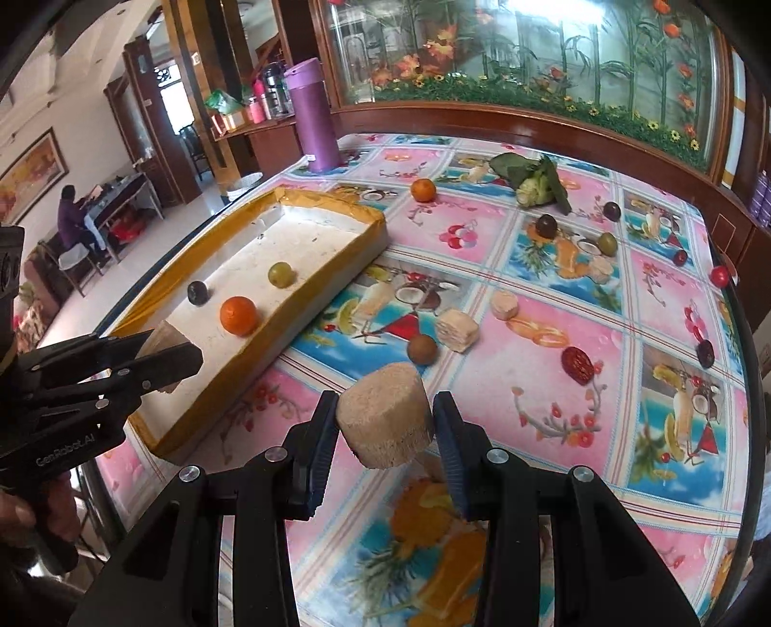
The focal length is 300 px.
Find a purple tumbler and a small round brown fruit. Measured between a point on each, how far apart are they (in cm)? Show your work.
Purple tumbler: at (303, 79), depth ≈ 35.7 cm
Small round brown fruit: at (421, 349), depth ≈ 19.6 cm
Offset across the image ≈ 44.9 cm
Depth offset = 35.7 - 19.6 = 16.1 cm
Straight-line distance = √(offset across the image² + depth offset²) = √(44.9² + 16.1²) = 47.7 cm
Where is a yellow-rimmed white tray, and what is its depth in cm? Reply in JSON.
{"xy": [327, 238], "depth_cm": 32.3}
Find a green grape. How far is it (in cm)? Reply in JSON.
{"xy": [279, 275], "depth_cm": 27.3}
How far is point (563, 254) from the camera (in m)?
0.264
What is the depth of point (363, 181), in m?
0.429
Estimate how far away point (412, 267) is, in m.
0.274
